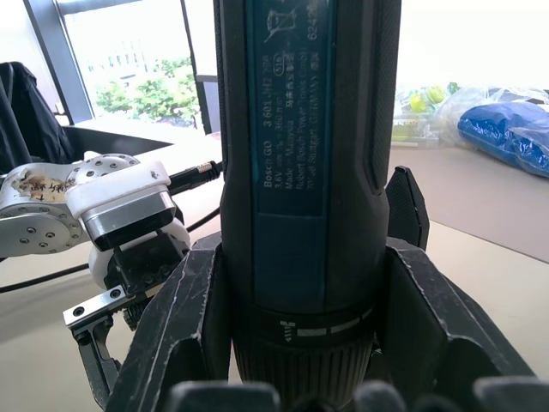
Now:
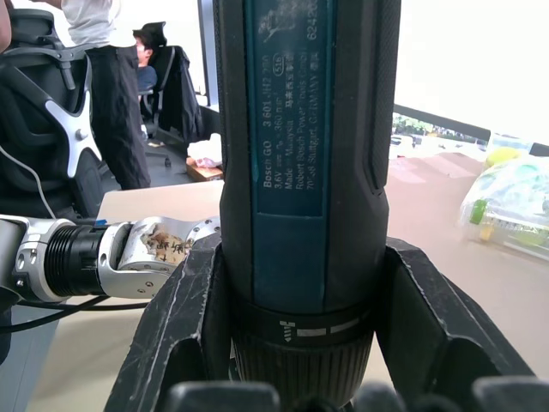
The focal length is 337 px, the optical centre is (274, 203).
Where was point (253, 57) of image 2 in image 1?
on the gripper
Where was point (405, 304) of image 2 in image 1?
on the gripper
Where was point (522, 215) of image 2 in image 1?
hidden
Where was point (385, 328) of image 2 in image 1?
on the gripper
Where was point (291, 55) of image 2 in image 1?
moved
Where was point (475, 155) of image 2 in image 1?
hidden
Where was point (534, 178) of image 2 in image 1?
hidden
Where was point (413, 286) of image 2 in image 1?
on the gripper
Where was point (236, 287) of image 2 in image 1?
on the gripper
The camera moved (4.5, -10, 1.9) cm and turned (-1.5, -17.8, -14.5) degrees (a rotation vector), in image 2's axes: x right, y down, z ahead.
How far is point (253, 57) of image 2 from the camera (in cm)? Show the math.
Same point in image 1: it moves with the camera, so can't triangulate
Depth by eye ≈ 5.9 cm
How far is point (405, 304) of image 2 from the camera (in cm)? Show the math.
Same point in image 1: it moves with the camera, so can't triangulate
Depth by eye ≈ 6.7 cm
